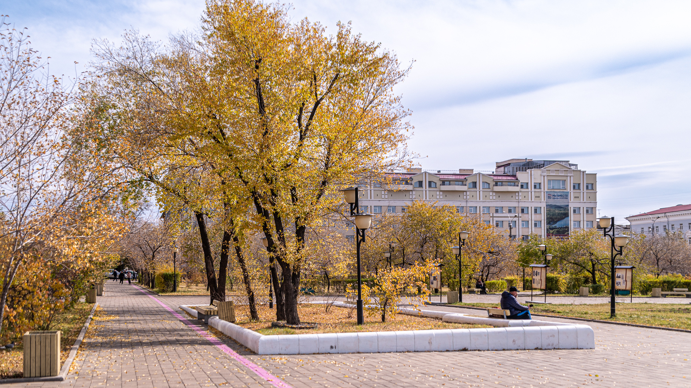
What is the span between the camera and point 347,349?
36.0ft

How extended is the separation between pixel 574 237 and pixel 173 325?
34.8m

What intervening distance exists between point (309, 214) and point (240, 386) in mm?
7198

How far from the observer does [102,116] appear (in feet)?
58.9

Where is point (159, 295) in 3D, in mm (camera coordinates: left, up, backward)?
(12608, -6920, -35719)

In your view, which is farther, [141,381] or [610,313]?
[610,313]

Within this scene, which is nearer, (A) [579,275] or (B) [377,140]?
(B) [377,140]

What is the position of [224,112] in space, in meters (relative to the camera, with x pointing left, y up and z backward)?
(3.27, 2.19, -14.18)

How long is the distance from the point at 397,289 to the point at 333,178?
12.5 ft

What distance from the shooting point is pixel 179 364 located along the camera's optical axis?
9.72 metres

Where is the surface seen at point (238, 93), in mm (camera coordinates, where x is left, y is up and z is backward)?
(2906, 2732, -14297)

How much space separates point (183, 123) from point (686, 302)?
2921 cm

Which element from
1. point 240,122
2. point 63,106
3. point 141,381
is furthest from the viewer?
point 240,122

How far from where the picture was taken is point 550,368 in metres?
9.41

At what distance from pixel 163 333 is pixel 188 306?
1041 cm

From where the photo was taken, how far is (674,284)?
41656 millimetres

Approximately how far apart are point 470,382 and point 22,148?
28.2ft

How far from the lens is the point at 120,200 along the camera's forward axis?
61.5ft

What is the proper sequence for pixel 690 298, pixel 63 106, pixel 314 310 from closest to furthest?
pixel 63 106 < pixel 314 310 < pixel 690 298

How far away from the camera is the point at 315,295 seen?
30.3m

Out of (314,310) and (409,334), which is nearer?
(409,334)

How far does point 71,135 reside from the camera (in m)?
10.4

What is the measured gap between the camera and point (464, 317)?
16.0m
